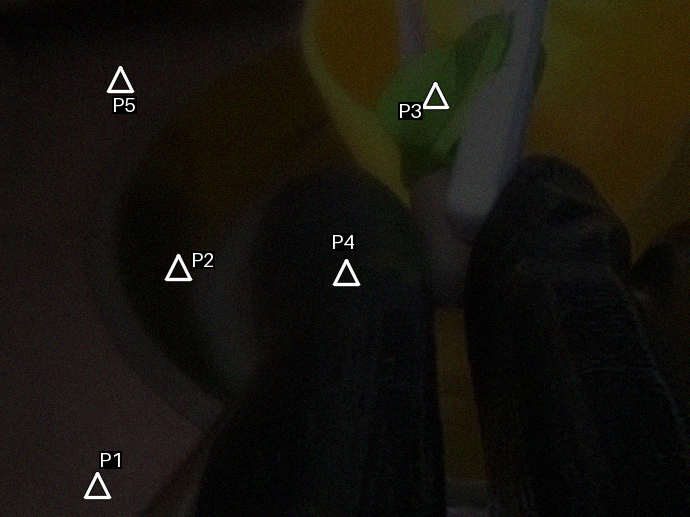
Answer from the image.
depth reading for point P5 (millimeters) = 294
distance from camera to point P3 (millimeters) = 120
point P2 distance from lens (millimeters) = 215
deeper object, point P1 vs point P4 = point P1
